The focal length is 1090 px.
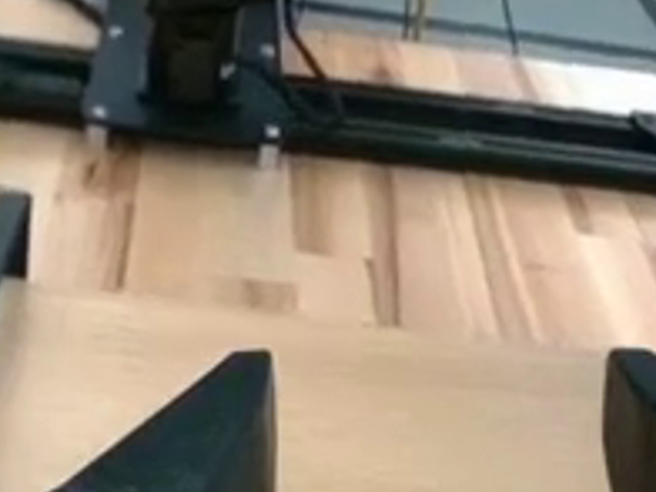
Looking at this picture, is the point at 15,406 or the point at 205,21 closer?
the point at 15,406

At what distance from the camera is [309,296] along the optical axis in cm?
59.6

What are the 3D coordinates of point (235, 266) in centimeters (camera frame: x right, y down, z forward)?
(-5.1, 1.1, 60.5)

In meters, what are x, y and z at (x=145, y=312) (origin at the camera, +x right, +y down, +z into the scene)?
(-0.058, 0.021, 0.348)

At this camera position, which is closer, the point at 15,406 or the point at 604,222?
the point at 15,406

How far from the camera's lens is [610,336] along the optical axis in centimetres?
61.7

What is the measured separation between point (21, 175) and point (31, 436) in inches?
14.43

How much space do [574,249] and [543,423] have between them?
13.91 inches

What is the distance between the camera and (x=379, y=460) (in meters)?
0.318

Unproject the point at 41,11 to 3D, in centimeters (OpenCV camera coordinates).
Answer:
(-20.9, -17.2, 78.9)

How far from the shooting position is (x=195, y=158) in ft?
2.240

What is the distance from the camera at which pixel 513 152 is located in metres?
0.731

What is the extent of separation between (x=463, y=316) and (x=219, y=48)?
0.227 meters

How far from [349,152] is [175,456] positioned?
2.087ft

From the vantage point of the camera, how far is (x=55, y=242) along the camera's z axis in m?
0.594

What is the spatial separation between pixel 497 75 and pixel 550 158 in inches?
5.48

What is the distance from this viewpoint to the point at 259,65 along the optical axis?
0.707 meters

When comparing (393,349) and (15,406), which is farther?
(393,349)

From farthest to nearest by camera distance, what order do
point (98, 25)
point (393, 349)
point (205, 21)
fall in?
point (98, 25) → point (205, 21) → point (393, 349)

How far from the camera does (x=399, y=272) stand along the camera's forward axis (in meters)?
0.627

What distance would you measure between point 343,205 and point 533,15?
258.3 centimetres

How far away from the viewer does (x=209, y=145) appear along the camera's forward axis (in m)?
0.685

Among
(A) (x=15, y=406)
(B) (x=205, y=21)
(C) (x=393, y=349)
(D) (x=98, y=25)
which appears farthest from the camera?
(D) (x=98, y=25)
